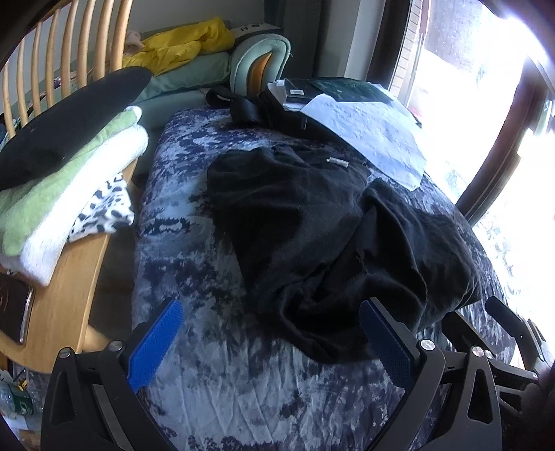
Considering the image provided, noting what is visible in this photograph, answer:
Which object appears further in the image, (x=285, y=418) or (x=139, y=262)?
(x=139, y=262)

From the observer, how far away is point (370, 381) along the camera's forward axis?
0.145m

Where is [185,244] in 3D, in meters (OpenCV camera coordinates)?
(-0.091, 0.008, 0.207)

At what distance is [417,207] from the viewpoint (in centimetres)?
30.1

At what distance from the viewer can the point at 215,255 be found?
0.205 m

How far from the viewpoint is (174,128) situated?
0.376 metres

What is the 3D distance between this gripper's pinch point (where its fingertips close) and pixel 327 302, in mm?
42

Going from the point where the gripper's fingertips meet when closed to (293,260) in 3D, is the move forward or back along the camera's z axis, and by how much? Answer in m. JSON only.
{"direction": "forward", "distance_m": 0.032}

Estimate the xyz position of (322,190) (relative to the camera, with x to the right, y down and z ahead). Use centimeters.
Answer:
(4.7, -4.4, 19.7)

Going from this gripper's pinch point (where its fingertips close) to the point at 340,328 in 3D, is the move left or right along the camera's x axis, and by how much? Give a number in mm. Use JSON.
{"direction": "right", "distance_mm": 51}

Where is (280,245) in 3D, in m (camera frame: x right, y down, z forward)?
(0.006, 0.007, 0.164)

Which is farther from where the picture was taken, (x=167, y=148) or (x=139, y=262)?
(x=167, y=148)

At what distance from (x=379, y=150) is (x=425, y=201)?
13.3 cm

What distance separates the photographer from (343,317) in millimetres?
146

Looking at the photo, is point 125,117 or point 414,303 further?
point 125,117

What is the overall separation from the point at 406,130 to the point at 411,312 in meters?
0.416

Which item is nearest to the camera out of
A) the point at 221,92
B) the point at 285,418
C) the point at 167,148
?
the point at 285,418

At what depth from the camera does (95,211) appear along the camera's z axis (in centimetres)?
15.8

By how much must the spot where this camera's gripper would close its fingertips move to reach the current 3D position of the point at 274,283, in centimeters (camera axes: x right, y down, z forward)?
(0.1, -0.1, 2.2)

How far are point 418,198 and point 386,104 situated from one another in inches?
9.97

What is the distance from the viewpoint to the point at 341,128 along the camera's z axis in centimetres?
35.1

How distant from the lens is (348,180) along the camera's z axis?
22.5cm

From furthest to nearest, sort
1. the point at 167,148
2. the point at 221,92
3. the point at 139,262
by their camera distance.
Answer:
1. the point at 221,92
2. the point at 167,148
3. the point at 139,262

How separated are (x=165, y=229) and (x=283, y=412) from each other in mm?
214

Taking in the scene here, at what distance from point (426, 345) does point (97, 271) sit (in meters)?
0.240

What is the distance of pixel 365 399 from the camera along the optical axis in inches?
5.29

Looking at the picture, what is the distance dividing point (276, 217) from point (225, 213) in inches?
2.38
